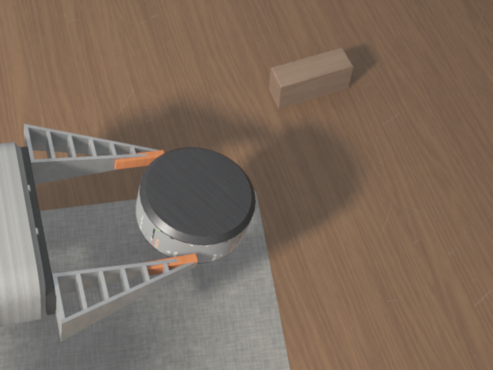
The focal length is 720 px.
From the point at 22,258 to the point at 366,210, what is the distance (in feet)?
1.065

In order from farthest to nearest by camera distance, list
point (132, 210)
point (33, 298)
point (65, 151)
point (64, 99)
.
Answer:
point (64, 99) → point (132, 210) → point (65, 151) → point (33, 298)

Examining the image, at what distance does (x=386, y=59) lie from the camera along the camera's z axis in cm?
74.3

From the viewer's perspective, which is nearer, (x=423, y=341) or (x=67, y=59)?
(x=423, y=341)

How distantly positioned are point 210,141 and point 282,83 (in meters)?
0.087

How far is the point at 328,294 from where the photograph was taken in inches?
23.92

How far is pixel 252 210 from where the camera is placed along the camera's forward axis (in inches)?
20.39

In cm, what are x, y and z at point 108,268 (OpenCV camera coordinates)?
(-9.1, 5.5, 47.2)

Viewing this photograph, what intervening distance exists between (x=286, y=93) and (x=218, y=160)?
0.179m

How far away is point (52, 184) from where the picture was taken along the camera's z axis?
0.656m

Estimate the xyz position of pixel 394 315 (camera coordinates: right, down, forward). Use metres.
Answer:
(0.124, 0.109, 0.600)

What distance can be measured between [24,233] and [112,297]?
69 millimetres

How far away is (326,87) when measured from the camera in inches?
27.78

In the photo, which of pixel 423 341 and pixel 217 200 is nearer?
pixel 217 200

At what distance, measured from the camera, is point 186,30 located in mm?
757

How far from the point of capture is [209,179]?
52.3 cm

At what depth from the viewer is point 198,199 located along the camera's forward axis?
0.510 m
